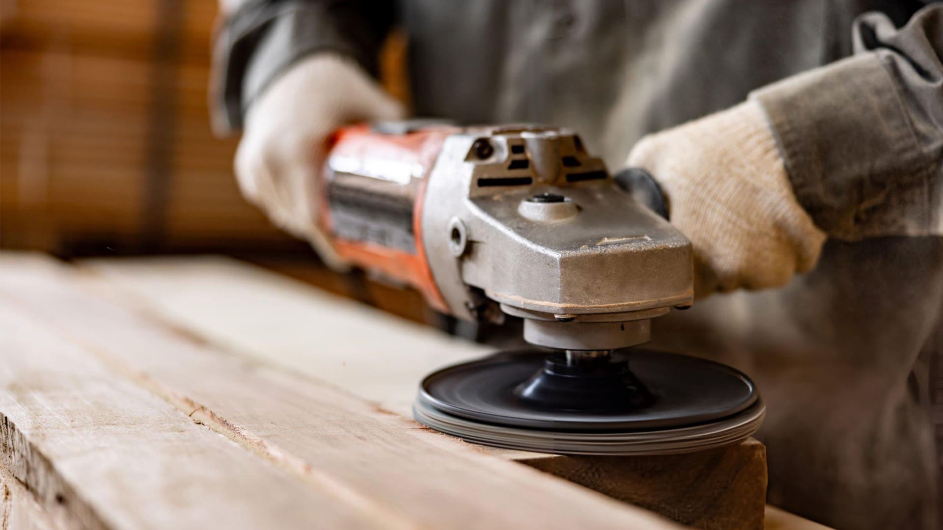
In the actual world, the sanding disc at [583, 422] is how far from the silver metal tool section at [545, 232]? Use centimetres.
Approx. 9 centimetres.
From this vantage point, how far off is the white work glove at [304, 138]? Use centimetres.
Approx. 99 centimetres.
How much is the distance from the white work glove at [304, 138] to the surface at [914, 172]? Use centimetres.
Approx. 43 centimetres.
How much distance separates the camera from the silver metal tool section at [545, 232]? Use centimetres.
Approx. 66 centimetres.
